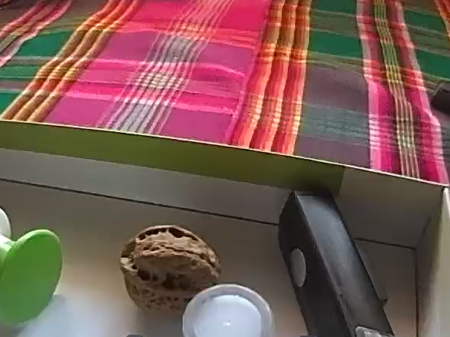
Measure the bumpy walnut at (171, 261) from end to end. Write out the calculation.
True size ≈ 2.8 cm
Endpoints: (130, 296), (200, 238)
Size in the image = √((200 − 130)² + (296 − 238)²) = 91 px
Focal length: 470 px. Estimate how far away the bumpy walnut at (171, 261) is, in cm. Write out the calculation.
Depth = focal length × true size ÷ size in the image = 470 × 2.8 ÷ 91 = 14.5 cm
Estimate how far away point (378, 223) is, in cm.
16.6
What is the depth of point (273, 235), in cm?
17.7
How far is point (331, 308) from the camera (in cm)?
12.9
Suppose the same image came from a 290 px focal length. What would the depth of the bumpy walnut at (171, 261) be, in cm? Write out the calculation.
Depth = focal length × true size ÷ size in the image = 290 × 2.8 ÷ 91 = 8.9 cm
